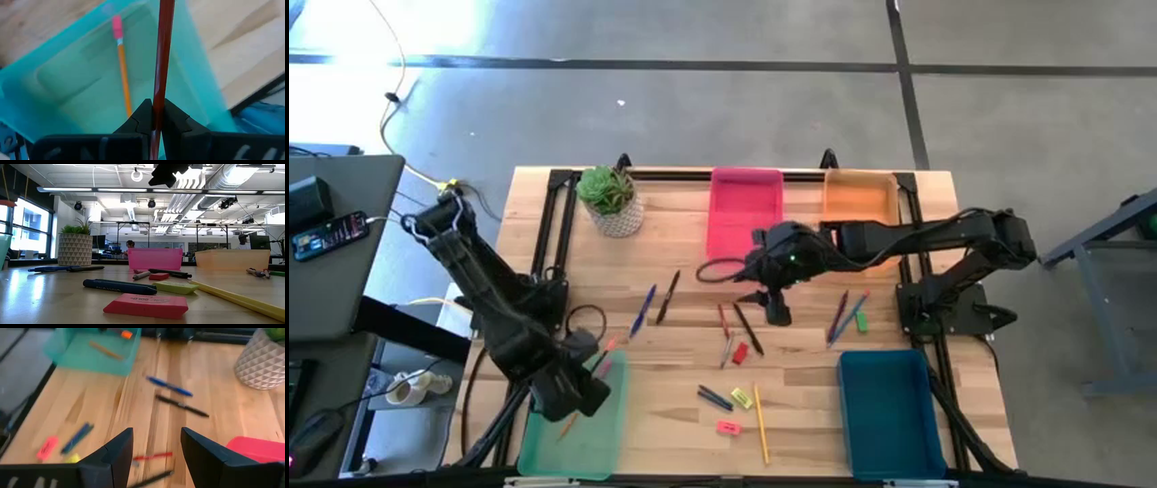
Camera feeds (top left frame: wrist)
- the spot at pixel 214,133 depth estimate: 4 cm
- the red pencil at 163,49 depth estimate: 8 cm
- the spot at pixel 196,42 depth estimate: 20 cm
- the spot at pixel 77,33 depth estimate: 17 cm
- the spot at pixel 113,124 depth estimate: 22 cm
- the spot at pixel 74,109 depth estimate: 20 cm
